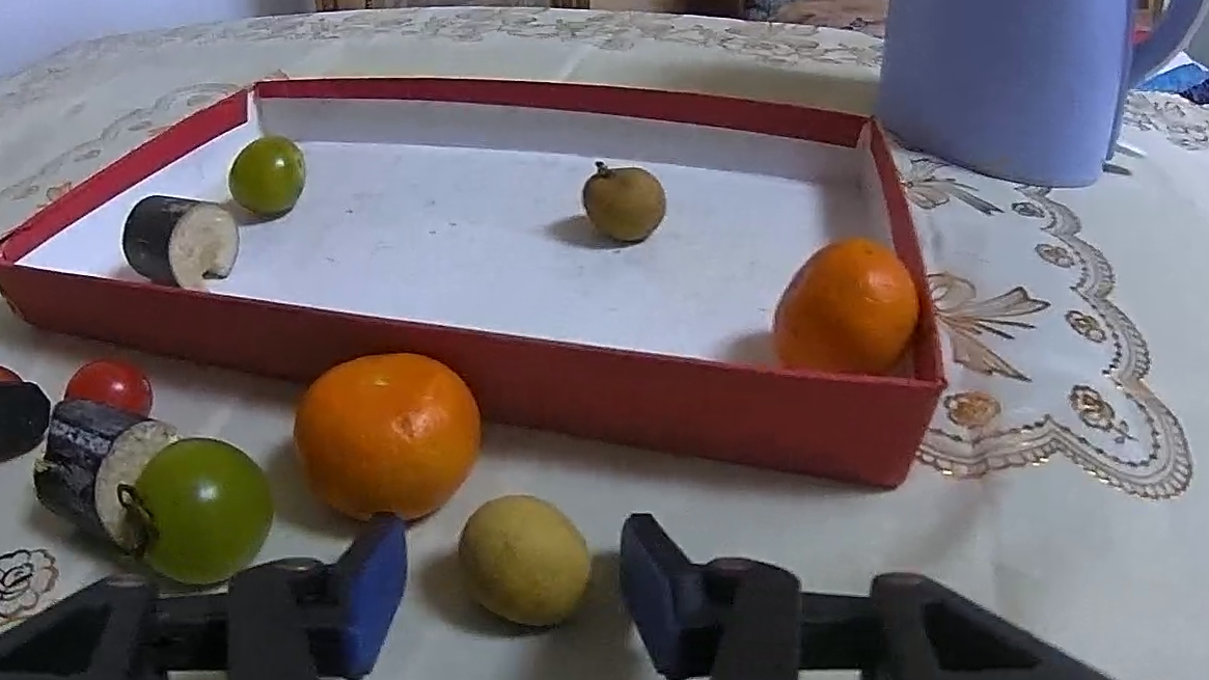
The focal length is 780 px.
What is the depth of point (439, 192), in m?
0.335
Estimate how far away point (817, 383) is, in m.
0.167
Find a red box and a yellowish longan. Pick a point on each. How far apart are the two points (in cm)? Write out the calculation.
Red box: pixel (702, 411), depth ≈ 18.2 cm
Yellowish longan: pixel (525, 559), depth ≈ 14.3 cm
Gap in the image plane ≈ 4.9 cm
Depth gap = 18.2 - 14.3 = 3.9 cm
Distance = √(gap in the image plane² + depth gap²) = √(4.9² + 3.9²) = 6.3 cm
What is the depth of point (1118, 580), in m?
0.142
